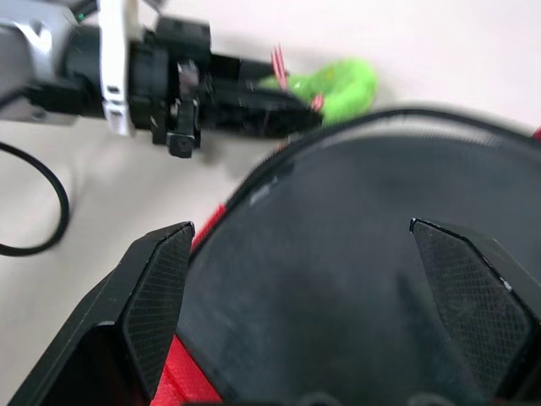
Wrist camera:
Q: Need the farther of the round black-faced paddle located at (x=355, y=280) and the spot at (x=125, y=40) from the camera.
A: Probably the spot at (x=125, y=40).
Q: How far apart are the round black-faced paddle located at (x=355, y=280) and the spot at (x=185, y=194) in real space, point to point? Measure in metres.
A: About 0.119 metres, straight-line.
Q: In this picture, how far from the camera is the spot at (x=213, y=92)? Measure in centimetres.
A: It's about 18.2 centimetres away.
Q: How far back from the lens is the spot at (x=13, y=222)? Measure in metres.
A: Maybe 0.226 metres.
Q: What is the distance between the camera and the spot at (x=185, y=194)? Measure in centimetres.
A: Somewhere near 20.9 centimetres.
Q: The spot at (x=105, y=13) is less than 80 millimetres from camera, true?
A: Nope.
